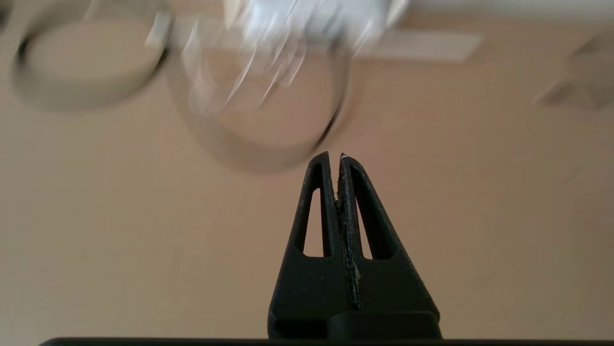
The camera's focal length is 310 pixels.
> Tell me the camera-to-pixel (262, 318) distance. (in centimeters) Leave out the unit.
28.9
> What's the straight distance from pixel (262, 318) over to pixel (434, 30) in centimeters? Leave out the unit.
47.6
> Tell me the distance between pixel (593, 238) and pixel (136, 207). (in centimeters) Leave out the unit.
50.1
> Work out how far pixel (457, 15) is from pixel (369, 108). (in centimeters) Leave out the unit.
26.6
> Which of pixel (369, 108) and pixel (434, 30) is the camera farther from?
pixel (434, 30)
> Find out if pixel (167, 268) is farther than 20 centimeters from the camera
yes
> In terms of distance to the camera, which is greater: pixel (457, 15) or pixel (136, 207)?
pixel (457, 15)
